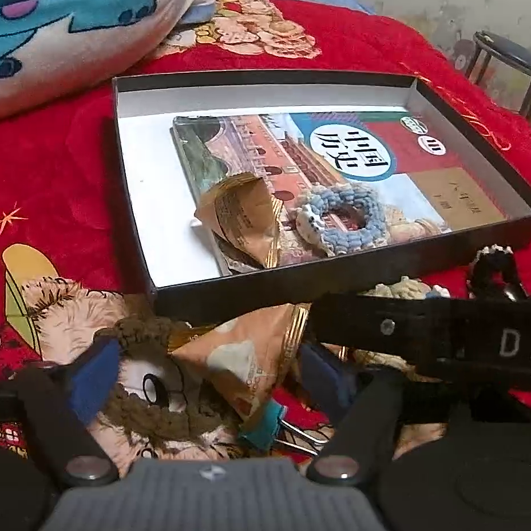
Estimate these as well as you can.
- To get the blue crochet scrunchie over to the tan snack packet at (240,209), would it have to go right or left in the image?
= left
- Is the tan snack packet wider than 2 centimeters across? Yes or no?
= Yes
